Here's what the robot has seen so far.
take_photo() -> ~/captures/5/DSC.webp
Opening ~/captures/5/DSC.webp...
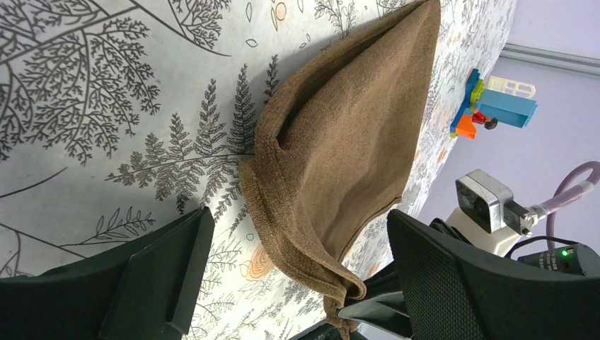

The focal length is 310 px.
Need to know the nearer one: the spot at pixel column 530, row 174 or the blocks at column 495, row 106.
the blocks at column 495, row 106
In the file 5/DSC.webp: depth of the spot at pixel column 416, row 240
10.9 centimetres
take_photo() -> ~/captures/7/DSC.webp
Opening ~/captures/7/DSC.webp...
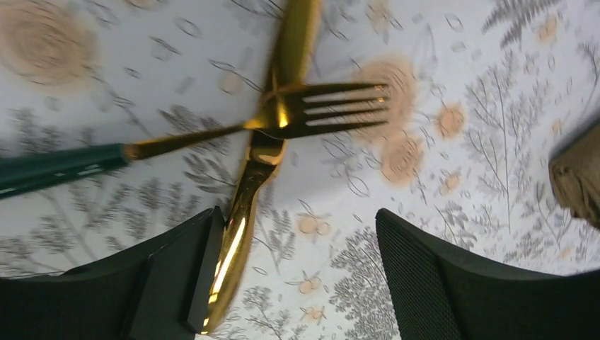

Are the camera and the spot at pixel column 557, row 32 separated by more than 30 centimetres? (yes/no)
no
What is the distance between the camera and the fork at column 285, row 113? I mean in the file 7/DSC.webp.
14.3 centimetres
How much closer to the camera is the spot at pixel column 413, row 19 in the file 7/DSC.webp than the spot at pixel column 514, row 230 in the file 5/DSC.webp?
9.9 centimetres
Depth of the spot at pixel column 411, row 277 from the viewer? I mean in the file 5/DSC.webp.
11.3 centimetres
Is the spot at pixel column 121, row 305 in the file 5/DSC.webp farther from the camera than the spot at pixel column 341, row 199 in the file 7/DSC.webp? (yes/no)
no
